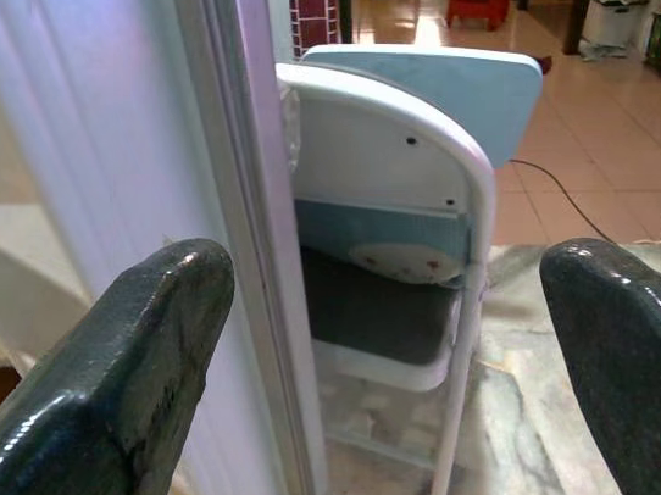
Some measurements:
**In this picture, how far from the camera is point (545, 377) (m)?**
Roughly 0.999 m from the viewpoint.

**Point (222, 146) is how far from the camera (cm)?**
It's roughly 26.5 cm from the lens.

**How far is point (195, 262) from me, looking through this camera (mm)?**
84 mm or so.

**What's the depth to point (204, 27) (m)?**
Estimated at 0.225 m.

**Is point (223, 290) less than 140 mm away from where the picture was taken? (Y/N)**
Y

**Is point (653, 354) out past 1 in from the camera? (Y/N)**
Y

